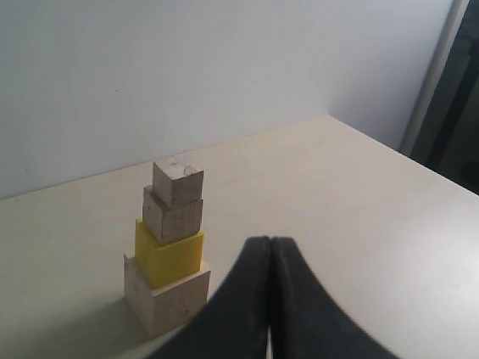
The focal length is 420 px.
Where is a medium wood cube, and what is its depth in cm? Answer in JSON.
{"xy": [170, 226], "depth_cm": 45.8}
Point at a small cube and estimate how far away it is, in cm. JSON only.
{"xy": [178, 180], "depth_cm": 43.1}
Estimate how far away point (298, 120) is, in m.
1.140
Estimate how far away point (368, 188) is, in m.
0.893
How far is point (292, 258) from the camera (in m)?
0.101
